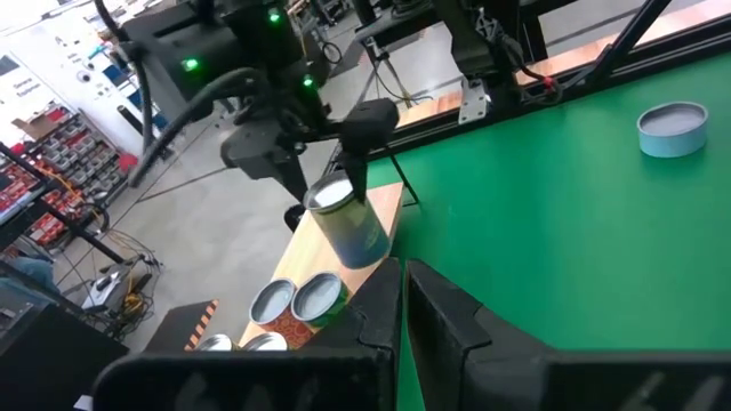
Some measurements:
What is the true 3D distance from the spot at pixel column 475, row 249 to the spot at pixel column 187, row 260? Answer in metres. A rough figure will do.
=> Around 2.93 metres, point to point.
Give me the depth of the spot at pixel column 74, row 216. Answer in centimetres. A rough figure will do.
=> Looks like 315 centimetres.
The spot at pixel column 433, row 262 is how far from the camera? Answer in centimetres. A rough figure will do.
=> Somewhere near 49 centimetres.
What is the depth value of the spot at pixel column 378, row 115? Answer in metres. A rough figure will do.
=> 0.32 metres or so.
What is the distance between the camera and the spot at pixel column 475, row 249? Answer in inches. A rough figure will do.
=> 19 inches or so.
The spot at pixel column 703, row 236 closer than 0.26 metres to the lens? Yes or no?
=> No.
